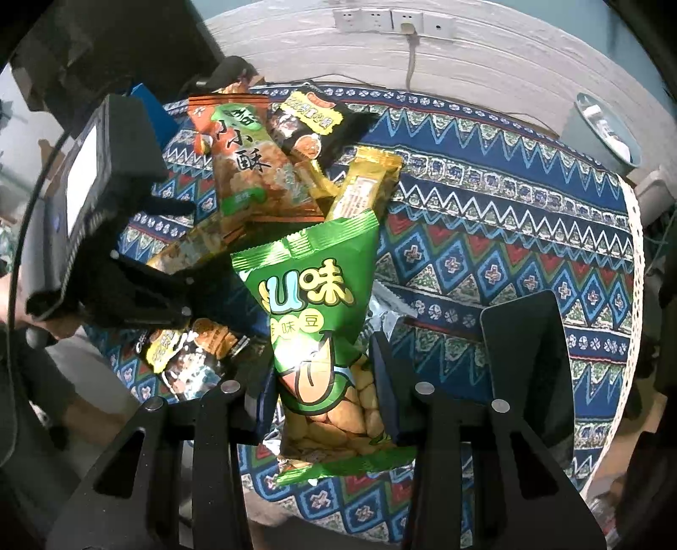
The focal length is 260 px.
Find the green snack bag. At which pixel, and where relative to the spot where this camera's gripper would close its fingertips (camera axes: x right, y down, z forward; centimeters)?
[315,322], offset (-0.6, -1.8, -2.8)

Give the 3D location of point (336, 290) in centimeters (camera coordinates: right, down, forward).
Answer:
(0.4, 0.7, 10.6)

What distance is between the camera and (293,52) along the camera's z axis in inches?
25.94

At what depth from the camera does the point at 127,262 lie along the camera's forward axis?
13.9 cm

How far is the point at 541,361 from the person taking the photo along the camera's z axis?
0.141m

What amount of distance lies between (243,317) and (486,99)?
0.880 meters

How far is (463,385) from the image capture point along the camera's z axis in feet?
0.536

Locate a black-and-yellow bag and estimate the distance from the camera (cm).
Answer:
(313, 123), 21.7 cm

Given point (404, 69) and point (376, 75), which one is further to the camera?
point (376, 75)

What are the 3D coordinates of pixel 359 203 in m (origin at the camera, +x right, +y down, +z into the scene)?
(0.024, -0.052, 0.190)

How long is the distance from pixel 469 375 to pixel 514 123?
0.816 feet

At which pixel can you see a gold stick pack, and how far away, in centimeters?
(364,186), 19.4 centimeters

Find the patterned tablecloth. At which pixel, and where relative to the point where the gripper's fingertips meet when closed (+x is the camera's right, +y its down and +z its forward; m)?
[508,254], offset (0.151, -0.053, 0.052)

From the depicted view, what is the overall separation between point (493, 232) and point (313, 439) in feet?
0.671

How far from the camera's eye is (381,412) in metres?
0.081

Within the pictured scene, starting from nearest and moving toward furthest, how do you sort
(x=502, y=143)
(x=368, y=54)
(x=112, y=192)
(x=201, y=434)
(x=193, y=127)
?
(x=201, y=434), (x=112, y=192), (x=502, y=143), (x=193, y=127), (x=368, y=54)

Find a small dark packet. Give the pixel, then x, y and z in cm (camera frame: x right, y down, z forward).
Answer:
(186, 351), at (-11.0, 6.1, 17.7)

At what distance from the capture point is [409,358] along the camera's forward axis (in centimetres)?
18.1

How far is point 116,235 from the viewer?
9.6cm

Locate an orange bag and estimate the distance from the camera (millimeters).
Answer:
[246, 169], 166 millimeters

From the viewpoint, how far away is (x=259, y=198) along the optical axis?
170 millimetres

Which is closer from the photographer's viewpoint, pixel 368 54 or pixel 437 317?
pixel 437 317

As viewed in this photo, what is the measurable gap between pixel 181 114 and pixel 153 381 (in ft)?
1.347
